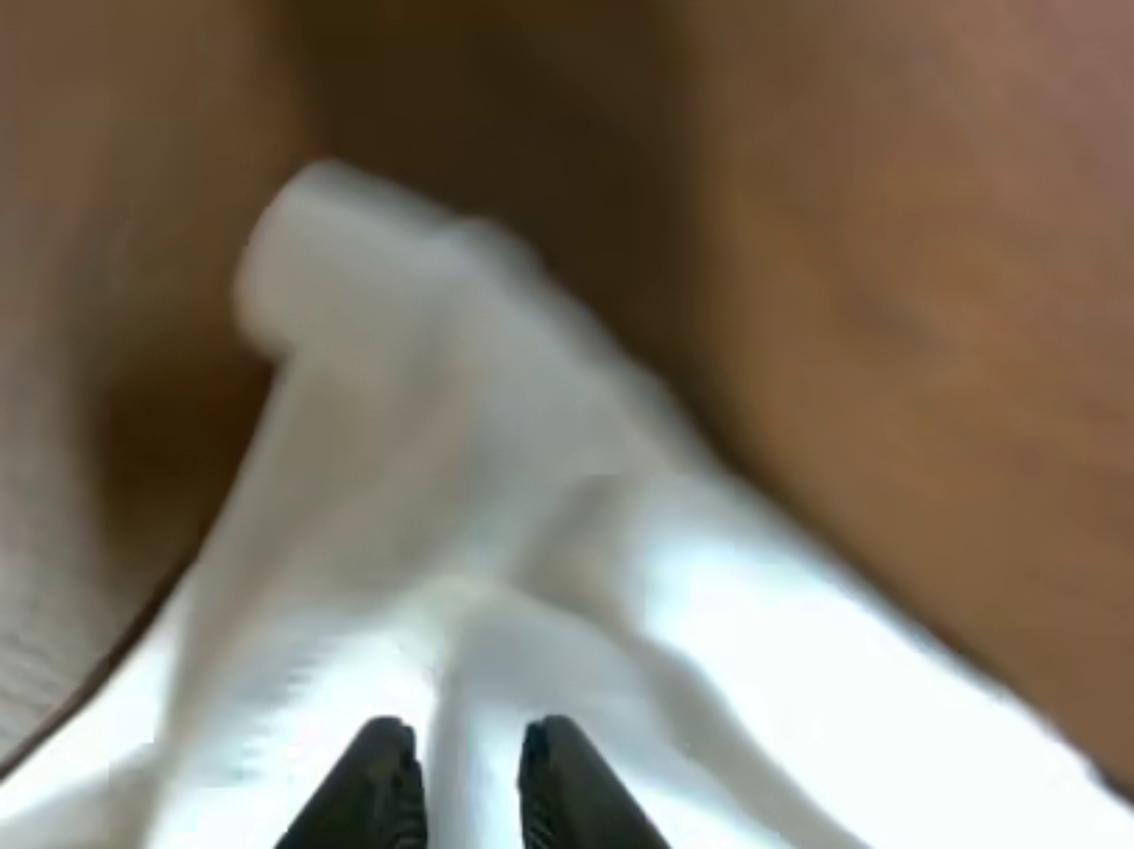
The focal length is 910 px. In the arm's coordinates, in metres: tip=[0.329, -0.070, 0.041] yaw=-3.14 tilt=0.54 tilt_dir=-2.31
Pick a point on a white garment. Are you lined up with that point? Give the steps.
White garment: at (495, 562)
Where the gripper would land: (345, 636)
Error right in the picture ≈ 0.025 m
Error up in the picture ≈ 0.010 m
Picture right, in the arm's axes = (cos(yaw), sin(yaw)) = (cos(-3.14), sin(-3.14)) = (-1.000, -0.002)
Picture up, in the arm's axes = (-sin(yaw), cos(yaw)) = (0.002, -1.000)
Move = error right × picture right + error up × picture up = 0.025 × (-1.000, -0.002) + 0.010 × (0.002, -1.000) = (-0.025, -0.010) m
Target = tip + move = (0.329, -0.070) + (-0.025, -0.010) = (0.304, -0.080) m
Distance to move = √((-0.025)² + (-0.010)²) = 0.027 m
Lined up (within 0.02 m)? 0.027 ≥ 0.02, so no
